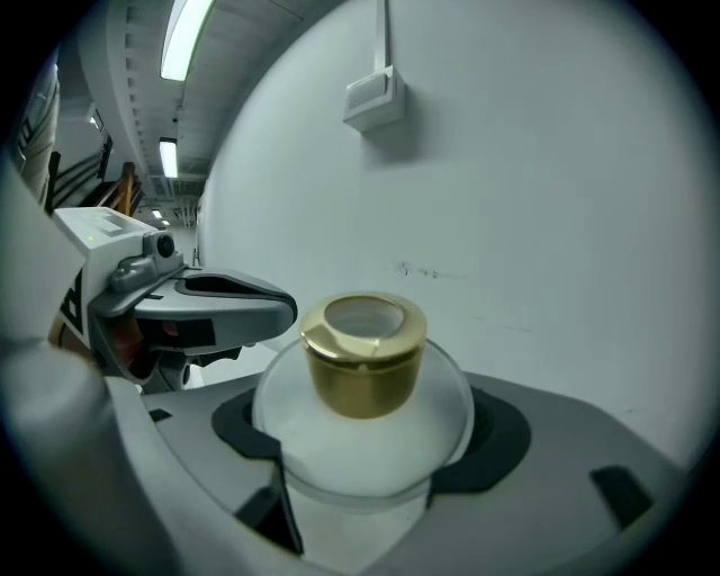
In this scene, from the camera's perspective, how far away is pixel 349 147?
0.248m

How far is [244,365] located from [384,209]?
23.41 inches

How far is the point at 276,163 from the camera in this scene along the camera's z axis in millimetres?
409

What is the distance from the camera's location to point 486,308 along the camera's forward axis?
167 mm

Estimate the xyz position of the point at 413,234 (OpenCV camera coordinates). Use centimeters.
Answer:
(6.7, -6.6, 20.9)

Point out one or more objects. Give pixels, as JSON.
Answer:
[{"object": "small frosted white bottle", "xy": [362, 423]}, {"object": "gold cap", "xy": [360, 354]}]

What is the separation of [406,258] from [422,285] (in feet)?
0.135

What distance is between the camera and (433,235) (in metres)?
0.193

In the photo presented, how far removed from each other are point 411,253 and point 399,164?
0.125 m

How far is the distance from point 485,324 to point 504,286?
49mm

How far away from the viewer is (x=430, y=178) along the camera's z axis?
0.182 m

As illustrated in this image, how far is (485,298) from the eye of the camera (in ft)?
0.545

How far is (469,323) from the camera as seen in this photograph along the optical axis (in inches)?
7.10

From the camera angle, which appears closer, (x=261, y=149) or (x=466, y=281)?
(x=466, y=281)

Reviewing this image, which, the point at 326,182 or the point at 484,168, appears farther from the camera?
the point at 326,182

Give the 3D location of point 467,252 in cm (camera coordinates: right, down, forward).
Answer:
(11.9, -3.8, 17.2)

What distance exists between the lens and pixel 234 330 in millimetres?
88

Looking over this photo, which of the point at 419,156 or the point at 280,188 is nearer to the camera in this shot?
the point at 419,156
